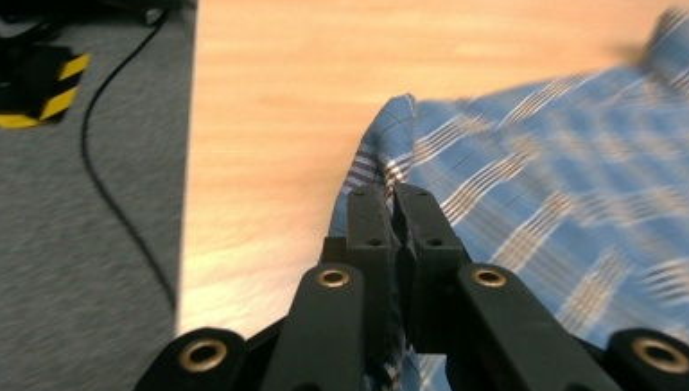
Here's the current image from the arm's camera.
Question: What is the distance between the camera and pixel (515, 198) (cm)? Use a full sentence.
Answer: The camera is separated from pixel (515, 198) by 18.9 cm.

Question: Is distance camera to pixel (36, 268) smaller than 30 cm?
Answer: No

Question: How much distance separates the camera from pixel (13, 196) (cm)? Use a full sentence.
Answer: Relative to the camera, pixel (13, 196) sits at a depth of 83.6 cm.

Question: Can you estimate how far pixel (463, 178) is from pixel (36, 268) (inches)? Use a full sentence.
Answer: The distance separating pixel (36, 268) and pixel (463, 178) is roughly 34.2 in.

